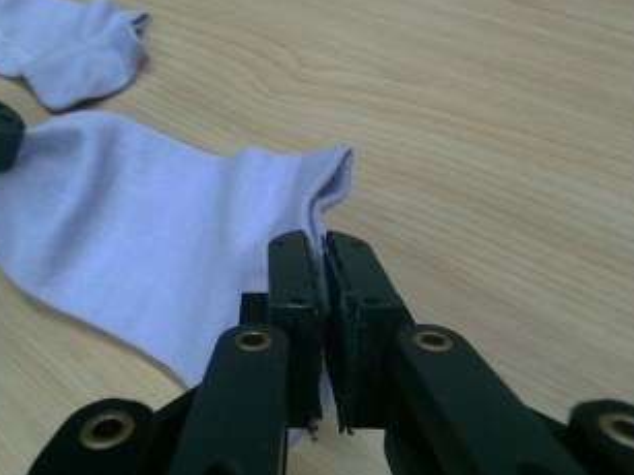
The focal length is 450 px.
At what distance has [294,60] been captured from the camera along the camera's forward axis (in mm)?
255

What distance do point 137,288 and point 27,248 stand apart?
0.047m

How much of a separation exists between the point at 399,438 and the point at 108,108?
0.241 meters

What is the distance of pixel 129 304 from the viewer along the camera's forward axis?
0.170 metres

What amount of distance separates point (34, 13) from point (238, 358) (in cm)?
34.9

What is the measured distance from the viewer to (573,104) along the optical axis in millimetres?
220

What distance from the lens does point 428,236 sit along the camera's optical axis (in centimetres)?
18.6

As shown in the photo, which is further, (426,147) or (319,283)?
(426,147)

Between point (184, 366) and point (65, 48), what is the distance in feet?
0.745

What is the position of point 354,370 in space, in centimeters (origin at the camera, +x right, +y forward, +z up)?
(0.6, 7.7, -2.3)

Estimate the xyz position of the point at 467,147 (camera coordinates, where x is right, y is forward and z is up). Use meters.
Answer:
(0.068, 0.211, 0.041)

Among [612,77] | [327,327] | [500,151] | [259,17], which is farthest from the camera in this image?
[259,17]

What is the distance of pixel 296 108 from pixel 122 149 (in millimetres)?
92

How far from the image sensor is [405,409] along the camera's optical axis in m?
0.072

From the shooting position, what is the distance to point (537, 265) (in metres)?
0.177

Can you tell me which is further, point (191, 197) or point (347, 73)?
point (347, 73)

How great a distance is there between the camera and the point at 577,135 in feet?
0.689

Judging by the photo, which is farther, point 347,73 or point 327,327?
point 347,73

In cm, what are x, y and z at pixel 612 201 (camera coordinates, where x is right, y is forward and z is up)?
(11.7, 19.0, 1.4)

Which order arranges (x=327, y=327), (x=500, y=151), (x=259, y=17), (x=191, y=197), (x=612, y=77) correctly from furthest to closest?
(x=259, y=17)
(x=612, y=77)
(x=500, y=151)
(x=191, y=197)
(x=327, y=327)

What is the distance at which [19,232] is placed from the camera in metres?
0.172

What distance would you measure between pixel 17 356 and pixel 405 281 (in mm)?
156

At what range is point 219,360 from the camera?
0.209 feet
